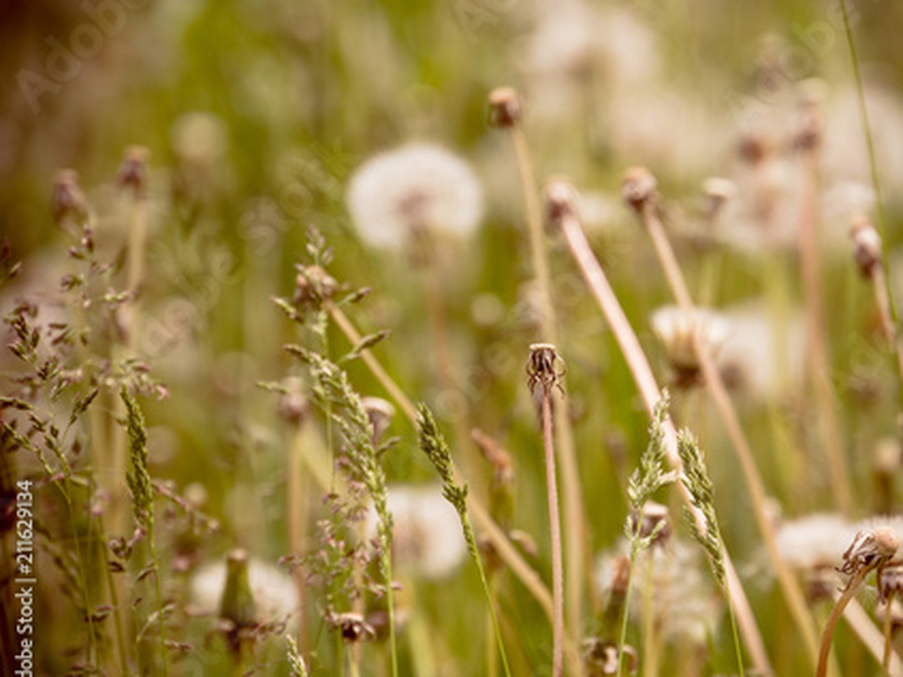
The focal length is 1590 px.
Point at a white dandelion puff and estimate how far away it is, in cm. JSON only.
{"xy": [415, 197], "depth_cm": 61.7}
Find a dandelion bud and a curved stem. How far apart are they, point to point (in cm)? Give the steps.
Dandelion bud: at (238, 592), depth ≈ 44.2 cm
Curved stem: at (831, 633), depth ≈ 38.4 cm
Gap across the image ≈ 15.4 cm
Depth gap = 44.2 − 38.4 = 5.8 cm
Distance = √(gap across the image² + depth gap²) = √(15.4² + 5.8²) = 16.5 cm
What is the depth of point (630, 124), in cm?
83.9
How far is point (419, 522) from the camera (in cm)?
56.2
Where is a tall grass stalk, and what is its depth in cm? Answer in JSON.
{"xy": [818, 332], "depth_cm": 57.2}
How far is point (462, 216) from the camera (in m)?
0.62
